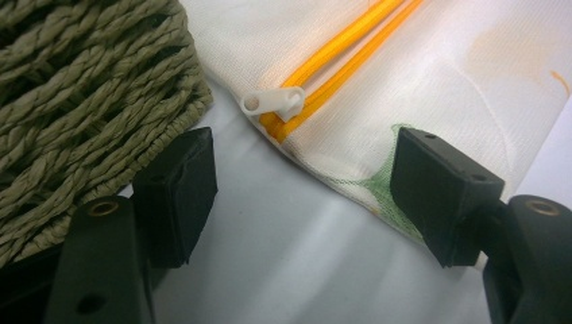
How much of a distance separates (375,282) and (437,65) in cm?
9.8

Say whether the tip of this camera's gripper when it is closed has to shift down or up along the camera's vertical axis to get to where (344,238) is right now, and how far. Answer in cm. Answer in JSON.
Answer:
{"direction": "down", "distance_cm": 3.0}

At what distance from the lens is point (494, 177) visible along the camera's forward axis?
0.223 ft

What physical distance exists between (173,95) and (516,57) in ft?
0.499

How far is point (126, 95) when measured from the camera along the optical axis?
0.083m

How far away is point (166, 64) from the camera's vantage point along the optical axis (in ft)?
0.277

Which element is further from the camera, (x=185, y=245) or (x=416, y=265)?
(x=416, y=265)

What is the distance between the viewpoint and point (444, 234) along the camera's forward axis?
0.238 feet

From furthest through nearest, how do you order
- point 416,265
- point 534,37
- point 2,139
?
point 534,37
point 416,265
point 2,139

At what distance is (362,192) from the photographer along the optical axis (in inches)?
4.08

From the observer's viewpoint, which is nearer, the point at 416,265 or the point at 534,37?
the point at 416,265

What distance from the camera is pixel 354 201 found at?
10.4 centimetres

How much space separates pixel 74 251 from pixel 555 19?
21.5 centimetres

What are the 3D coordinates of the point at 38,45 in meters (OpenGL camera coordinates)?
(-0.048, 0.022, -0.056)

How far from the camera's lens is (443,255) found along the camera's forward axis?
7.3 centimetres

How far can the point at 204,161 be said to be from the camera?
0.278 feet

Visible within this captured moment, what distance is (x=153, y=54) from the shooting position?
3.07 inches

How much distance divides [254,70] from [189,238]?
2.93 inches

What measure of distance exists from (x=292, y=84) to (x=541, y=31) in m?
0.129

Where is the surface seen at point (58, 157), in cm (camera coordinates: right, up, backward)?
(-5.9, 0.1, -7.5)

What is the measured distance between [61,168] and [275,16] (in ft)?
0.346

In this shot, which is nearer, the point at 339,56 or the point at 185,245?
the point at 185,245

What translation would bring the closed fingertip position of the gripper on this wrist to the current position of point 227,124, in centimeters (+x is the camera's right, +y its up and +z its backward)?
(-2.8, 1.0, -0.7)

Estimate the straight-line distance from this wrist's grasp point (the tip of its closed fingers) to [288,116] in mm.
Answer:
13

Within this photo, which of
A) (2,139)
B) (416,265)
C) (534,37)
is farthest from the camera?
(534,37)

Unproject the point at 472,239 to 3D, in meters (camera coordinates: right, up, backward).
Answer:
(0.045, -0.019, -0.070)

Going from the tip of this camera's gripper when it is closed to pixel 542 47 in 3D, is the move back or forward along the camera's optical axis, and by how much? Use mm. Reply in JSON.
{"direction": "forward", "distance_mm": 31}
